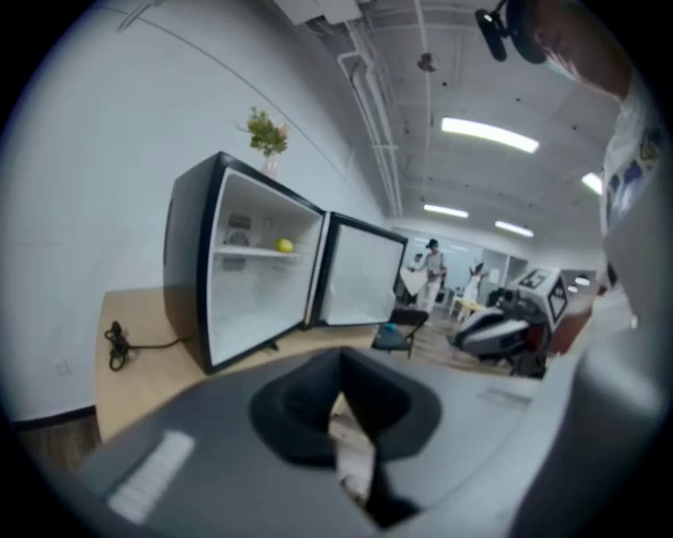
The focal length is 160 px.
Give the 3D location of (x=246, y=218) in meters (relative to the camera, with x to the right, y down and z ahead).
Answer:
(-0.317, -0.179, 0.493)

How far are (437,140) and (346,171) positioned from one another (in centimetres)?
212.0

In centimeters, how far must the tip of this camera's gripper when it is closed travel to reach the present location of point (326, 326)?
52.8

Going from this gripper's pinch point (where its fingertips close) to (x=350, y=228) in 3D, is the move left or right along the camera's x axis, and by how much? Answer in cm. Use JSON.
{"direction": "right", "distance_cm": 4.0}

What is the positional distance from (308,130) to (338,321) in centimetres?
168.6

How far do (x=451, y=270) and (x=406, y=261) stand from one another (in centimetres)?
140.9

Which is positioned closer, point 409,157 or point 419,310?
point 419,310

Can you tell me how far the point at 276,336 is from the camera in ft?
1.55

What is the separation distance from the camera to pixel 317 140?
1372 mm

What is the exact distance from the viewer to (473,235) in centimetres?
391.7

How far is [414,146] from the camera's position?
8.740 feet

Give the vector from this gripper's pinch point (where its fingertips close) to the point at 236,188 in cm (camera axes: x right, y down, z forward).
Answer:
(-24.3, -24.1, 19.6)

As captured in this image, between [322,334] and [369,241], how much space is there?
0.43 m

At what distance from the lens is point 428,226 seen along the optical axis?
14.378 feet

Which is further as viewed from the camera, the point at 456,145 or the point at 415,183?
the point at 415,183

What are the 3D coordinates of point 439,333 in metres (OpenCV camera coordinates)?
(1.896, 1.208, 2.570)

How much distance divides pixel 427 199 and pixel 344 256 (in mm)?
5252

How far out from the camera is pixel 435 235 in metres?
4.31

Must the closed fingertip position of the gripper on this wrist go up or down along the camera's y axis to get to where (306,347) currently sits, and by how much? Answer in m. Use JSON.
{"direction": "down", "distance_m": 0.218}

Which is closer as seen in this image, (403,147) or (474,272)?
(403,147)

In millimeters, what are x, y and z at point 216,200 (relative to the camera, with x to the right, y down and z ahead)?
(-212, -121, 224)

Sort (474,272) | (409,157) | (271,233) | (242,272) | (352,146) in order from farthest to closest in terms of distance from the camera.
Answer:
(474,272) > (409,157) > (352,146) > (271,233) > (242,272)

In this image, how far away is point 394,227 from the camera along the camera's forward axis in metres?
4.73

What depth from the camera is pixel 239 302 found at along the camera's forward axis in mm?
534

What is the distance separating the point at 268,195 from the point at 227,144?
82.0 centimetres

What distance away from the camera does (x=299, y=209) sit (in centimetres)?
48.4

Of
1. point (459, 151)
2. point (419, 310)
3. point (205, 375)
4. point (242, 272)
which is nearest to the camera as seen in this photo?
point (205, 375)
